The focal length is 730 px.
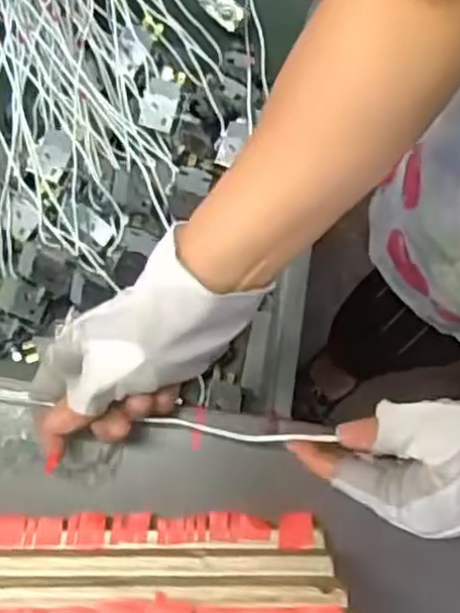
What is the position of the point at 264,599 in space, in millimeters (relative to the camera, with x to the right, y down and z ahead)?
(16, 137, 344)

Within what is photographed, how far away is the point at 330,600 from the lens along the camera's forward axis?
1.126ft

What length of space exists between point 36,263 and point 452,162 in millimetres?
351

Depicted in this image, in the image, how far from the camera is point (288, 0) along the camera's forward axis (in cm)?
78.5

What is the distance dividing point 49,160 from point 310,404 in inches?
25.43

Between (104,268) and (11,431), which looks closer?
(11,431)

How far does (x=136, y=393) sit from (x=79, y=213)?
322 mm

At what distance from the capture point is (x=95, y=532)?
1.375 feet

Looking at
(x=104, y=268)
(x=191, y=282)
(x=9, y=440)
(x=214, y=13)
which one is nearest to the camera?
(x=191, y=282)

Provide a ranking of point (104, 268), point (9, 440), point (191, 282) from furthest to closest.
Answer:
point (104, 268)
point (9, 440)
point (191, 282)

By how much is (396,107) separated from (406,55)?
2.5 centimetres

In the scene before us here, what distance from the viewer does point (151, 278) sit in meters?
0.370

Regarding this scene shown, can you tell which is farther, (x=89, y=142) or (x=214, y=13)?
(x=214, y=13)

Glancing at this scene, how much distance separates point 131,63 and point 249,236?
15.35 inches

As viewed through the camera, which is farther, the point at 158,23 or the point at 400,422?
the point at 158,23

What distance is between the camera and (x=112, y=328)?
1.217 ft

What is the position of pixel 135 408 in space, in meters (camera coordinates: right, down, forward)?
(-0.050, 0.055, 0.389)

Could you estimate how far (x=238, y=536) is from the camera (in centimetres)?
41.8

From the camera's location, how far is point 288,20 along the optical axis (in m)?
0.811

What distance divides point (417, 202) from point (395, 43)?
0.210 metres

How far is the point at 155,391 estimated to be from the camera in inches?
15.37

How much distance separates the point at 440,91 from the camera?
1.131 ft

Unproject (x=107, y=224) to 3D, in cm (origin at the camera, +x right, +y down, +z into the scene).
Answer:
(-11.1, -7.5, 65.4)
